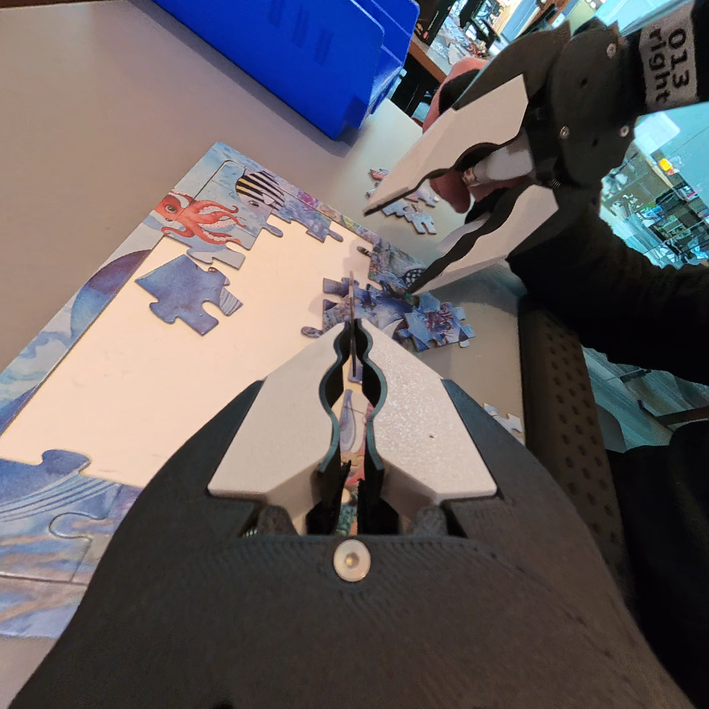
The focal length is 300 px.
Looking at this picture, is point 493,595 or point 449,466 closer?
point 493,595

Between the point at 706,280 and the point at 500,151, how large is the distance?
0.304m

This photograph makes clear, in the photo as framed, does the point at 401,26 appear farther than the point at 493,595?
Yes

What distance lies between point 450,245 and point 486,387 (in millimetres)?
138

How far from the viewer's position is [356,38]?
26.1 cm

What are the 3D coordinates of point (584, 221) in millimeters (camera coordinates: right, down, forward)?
(234, -136, 302)

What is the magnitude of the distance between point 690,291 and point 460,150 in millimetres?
337

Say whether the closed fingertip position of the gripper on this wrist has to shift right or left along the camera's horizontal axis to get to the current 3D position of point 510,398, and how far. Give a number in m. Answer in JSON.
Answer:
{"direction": "right", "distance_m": 0.152}

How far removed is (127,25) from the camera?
9.96 inches

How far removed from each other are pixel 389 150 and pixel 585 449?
0.416 m

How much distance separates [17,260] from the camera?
0.144 m

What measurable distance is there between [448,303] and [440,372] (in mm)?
85

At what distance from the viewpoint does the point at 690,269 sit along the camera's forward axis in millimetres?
329

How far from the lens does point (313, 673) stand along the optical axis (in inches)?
1.51

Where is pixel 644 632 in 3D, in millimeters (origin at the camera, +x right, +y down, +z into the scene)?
(210, 202, 216)

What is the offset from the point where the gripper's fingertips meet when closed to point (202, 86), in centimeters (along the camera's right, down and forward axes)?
(-13.6, -22.4, 11.4)

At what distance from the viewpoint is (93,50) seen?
0.732 feet

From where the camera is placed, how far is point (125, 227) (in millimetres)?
177

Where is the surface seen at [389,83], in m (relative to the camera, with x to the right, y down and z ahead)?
(0.043, -0.336, 0.369)

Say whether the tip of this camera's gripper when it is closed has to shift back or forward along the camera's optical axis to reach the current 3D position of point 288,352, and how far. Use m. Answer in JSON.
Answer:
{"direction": "forward", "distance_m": 0.041}

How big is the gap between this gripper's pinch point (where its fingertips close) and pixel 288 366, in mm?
59

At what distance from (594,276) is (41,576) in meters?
0.468

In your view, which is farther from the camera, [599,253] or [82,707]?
[599,253]

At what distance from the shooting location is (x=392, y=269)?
0.938ft

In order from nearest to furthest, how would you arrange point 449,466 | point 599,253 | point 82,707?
point 82,707 → point 449,466 → point 599,253

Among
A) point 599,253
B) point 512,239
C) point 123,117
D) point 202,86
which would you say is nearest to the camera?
point 512,239

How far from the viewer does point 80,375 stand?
5.37 inches
